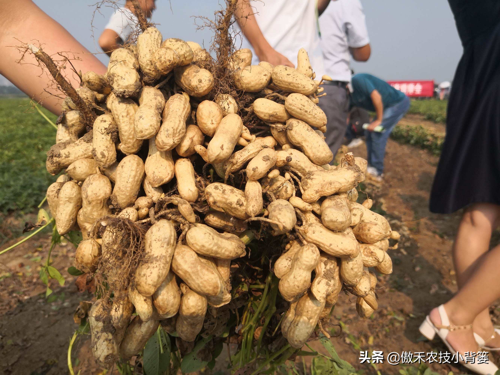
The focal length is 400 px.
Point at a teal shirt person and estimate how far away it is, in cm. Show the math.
Position in the image: (367, 89)
Edges: (352, 88), (405, 97)
Size in the image = √((405 - 352)² + (97 - 88)²) = 54 px
Actual size ≈ 53.1 cm
Depth = focal length × actual size / size in the image = 400 × 53.1 / 54 = 393.3 cm
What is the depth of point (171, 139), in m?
1.104
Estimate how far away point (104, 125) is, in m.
1.133
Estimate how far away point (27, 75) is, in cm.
137.6
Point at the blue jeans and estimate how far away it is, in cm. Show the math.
Position in the image: (383, 136)
Edges: (369, 164), (406, 96)
Size in the image = √((406 - 369)² + (164 - 96)²) = 77 px
Actual size ≈ 78.3 cm
Depth = focal length × actual size / size in the image = 400 × 78.3 / 77 = 406.8 cm
